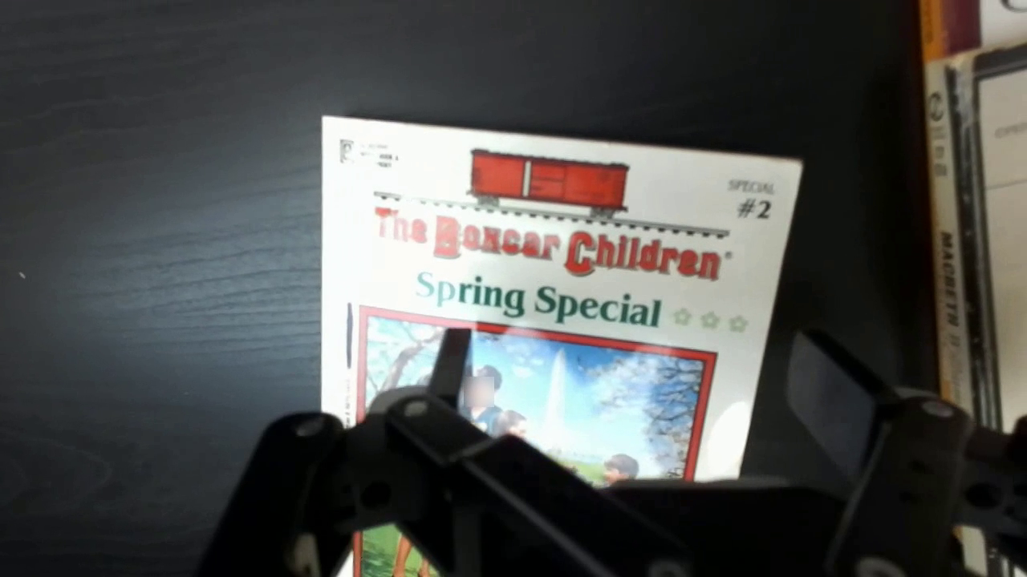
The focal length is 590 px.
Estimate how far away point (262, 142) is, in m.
0.19
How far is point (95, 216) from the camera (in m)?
0.20
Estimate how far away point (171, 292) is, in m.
0.20
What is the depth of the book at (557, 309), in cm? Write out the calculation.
Physical span ≈ 14.1 cm
Edge pixels: (322, 288), (767, 328)
Apparent span = √((767 − 322)² + (328 − 288)²) = 447 px
Depth = focal length × physical span / apparent span = 590 × 14.1 / 447 = 18.6 cm
